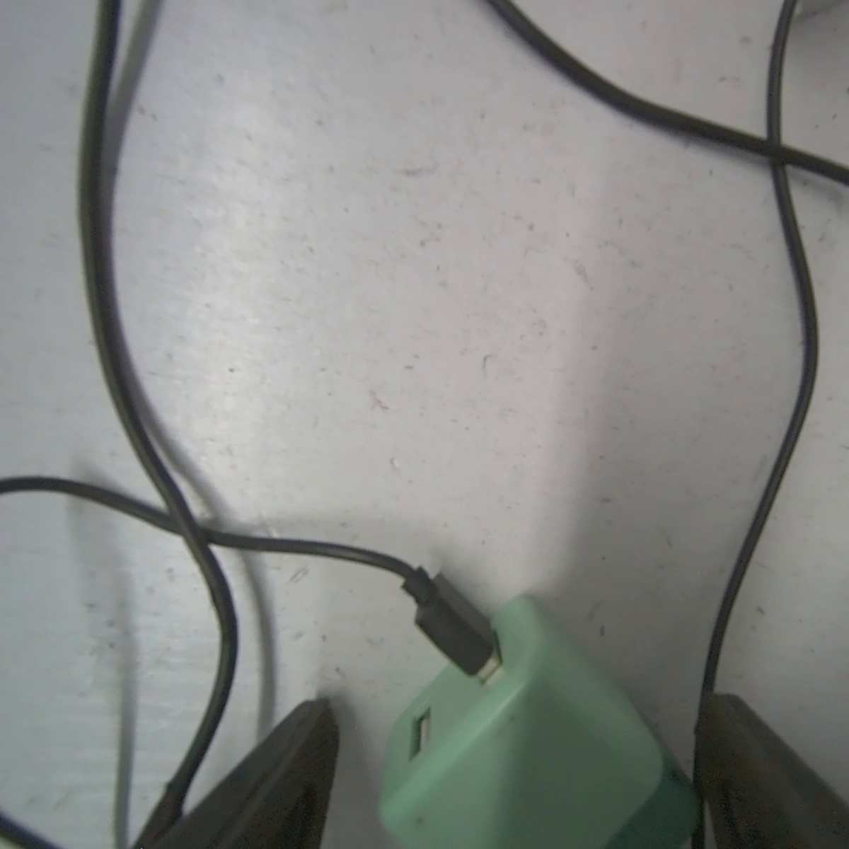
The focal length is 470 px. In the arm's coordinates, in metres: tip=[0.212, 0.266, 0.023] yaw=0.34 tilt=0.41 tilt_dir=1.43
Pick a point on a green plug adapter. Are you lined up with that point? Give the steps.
Green plug adapter: pixel (532, 736)
Going straight down, the gripper lands at: (503, 714)
Gap right in the picture ≈ 0.000 m
Gap up in the picture ≈ 0.009 m, after correcting for the viewing angle (in raw pixels, the point is below the landing spot)
Picture right, in the arm's axes = (cos(yaw), sin(yaw)) = (cos(0.34), sin(0.34)) = (0.943, 0.333)
Picture up, in the arm's axes = (-sin(yaw), cos(yaw)) = (-0.333, 0.943)
Move = gap right * picture right + gap up * picture up = 0.000 * (0.943, 0.333) + 0.009 * (-0.333, 0.943) = (-0.003, 0.008) m
New position = tip + move = (0.212, 0.266) + (-0.003, 0.008) = (0.209, 0.274) m
Length of the move = sqrt((-0.003)^2 + 0.008^2) = 0.009 m
Lined up (within 0.02 m)? 0.009 < 0.02, so yes
